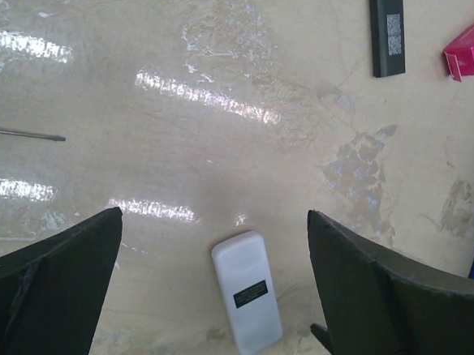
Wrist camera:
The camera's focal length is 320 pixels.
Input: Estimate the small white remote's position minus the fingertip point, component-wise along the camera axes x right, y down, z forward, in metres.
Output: (0.018, 0.071, 0.159)
